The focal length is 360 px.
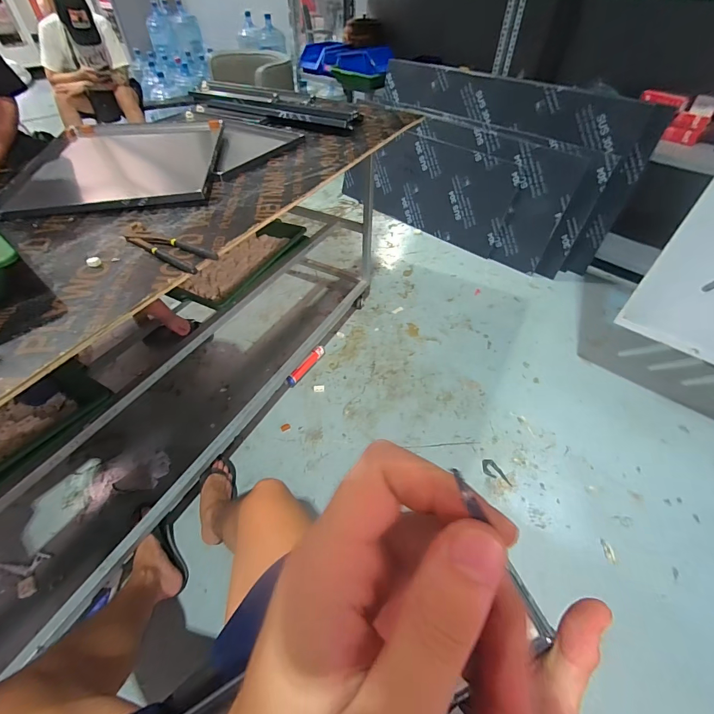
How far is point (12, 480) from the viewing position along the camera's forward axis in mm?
747

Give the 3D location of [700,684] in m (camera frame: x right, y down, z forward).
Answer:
(0.768, 0.732, 0.808)

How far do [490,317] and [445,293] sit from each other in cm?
25.5

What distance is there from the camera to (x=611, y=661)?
2.763 feet

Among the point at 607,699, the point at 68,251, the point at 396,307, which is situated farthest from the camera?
the point at 396,307

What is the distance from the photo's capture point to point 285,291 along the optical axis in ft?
5.780

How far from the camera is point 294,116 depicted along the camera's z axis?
123.0cm

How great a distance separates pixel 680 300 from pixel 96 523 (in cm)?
184.2

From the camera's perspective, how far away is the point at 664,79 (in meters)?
1.624

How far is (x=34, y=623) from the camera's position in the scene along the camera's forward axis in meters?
0.871

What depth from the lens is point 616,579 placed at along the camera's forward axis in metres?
0.934

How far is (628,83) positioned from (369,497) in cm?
251.2

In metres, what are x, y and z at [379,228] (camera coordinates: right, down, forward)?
(0.137, -0.798, 2.240)

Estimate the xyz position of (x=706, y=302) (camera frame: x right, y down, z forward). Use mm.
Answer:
(1022, -159, 1058)

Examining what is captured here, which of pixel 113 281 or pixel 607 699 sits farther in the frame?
pixel 607 699

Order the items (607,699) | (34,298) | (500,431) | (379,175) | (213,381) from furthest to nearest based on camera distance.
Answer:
(379,175) > (213,381) > (500,431) > (607,699) > (34,298)

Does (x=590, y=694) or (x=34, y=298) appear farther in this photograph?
(x=590, y=694)

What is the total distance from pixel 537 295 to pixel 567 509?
1.060 m

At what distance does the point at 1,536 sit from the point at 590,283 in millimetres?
2474

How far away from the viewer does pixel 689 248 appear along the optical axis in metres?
1.026

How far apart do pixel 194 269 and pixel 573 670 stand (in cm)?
70.5

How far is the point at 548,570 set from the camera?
94.7cm

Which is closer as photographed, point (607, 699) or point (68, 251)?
point (68, 251)
